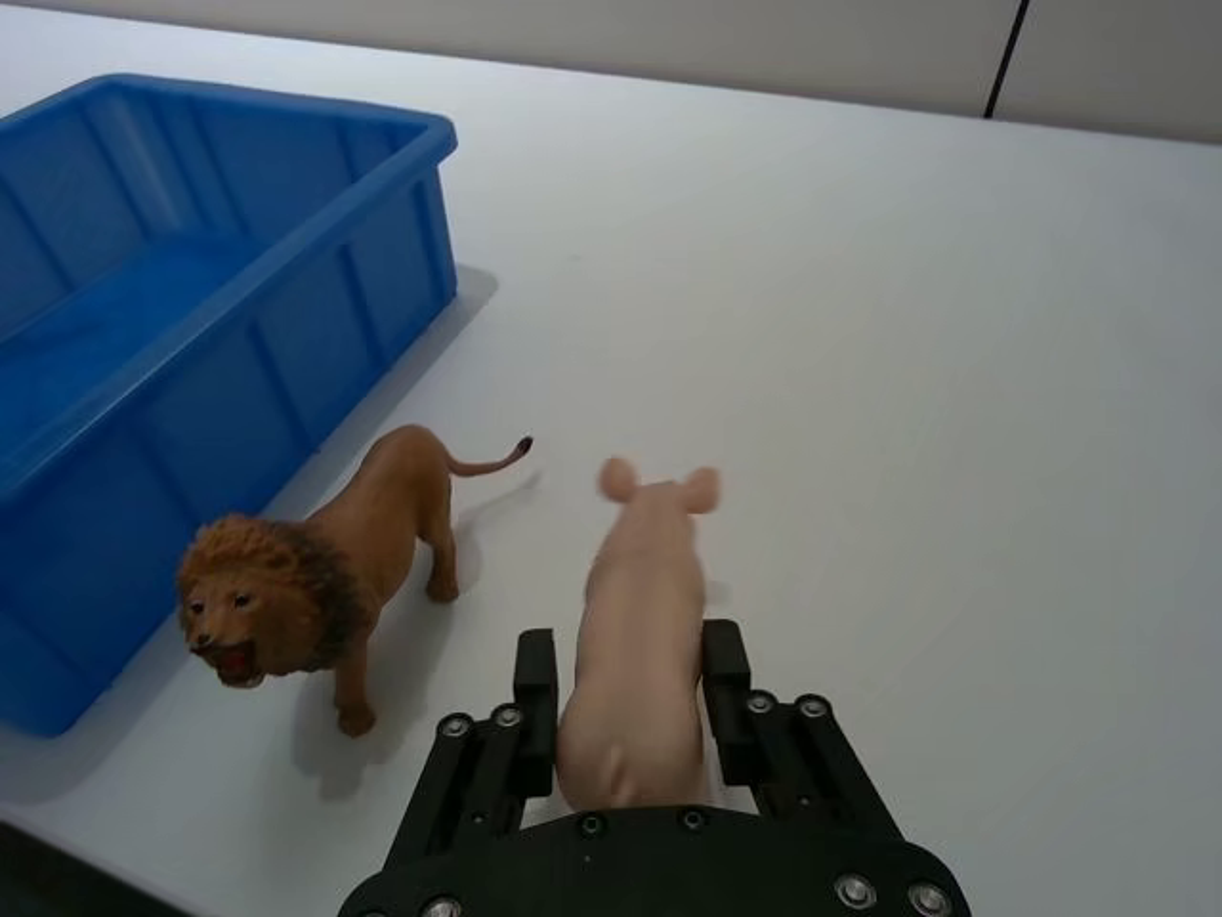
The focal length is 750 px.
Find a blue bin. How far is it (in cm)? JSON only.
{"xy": [285, 125], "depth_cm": 30.7}
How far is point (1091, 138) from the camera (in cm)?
42.3
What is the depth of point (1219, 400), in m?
0.274
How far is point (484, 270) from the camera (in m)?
0.343
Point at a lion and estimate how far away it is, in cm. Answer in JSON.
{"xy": [333, 564], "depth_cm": 16.0}
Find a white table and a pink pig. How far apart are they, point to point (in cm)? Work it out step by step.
White table: at (915, 289), depth ≈ 32.6 cm
Pink pig: at (640, 612), depth ≈ 16.3 cm
Difference in the image plane ≈ 16.6 cm
Depth difference = 32.6 − 16.3 = 16.3 cm
Total distance = √(difference in the image plane² + depth difference²) = √(16.6² + 16.3²) = 23.3 cm
